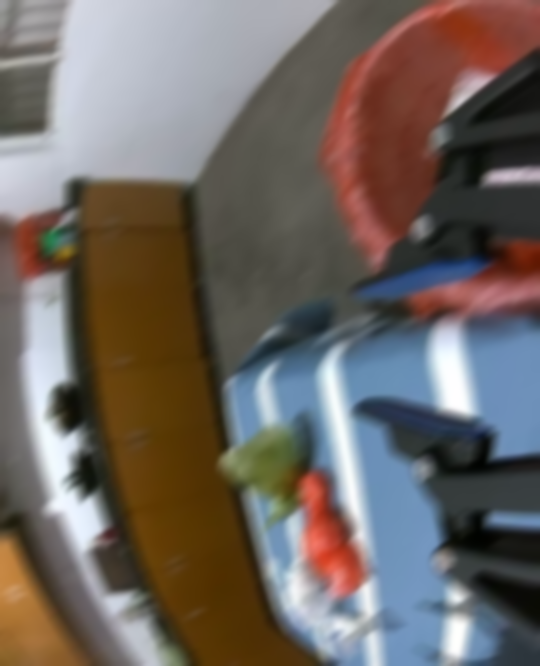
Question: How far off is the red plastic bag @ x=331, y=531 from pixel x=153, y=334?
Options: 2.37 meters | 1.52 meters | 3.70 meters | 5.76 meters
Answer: 1.52 meters

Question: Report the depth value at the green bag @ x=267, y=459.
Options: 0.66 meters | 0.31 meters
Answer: 0.31 meters

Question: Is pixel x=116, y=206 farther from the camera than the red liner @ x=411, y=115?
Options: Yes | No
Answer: Yes

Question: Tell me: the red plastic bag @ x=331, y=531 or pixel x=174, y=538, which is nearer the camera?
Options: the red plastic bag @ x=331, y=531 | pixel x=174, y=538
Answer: the red plastic bag @ x=331, y=531

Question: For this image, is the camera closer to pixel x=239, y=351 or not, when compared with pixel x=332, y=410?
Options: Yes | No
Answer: No

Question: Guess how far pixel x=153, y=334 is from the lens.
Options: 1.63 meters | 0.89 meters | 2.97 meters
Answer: 1.63 meters

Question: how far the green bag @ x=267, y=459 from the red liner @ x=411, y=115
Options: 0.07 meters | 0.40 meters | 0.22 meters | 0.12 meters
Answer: 0.40 meters

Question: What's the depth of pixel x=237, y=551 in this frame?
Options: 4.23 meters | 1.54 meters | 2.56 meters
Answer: 1.54 meters

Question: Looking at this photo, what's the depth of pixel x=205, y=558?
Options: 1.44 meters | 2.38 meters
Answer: 1.44 meters

